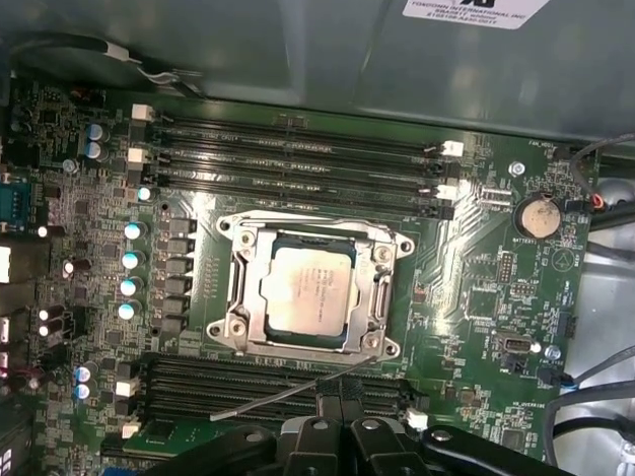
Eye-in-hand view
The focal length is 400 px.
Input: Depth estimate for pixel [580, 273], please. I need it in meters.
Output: 0.215 m
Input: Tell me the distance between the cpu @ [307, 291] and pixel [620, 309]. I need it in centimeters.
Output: 18.4 cm
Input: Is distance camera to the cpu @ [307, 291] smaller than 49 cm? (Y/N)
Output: Y
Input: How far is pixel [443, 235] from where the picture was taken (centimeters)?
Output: 21.2 cm
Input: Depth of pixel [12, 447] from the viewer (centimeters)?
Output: 20.5 cm
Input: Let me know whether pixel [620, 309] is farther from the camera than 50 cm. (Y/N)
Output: N
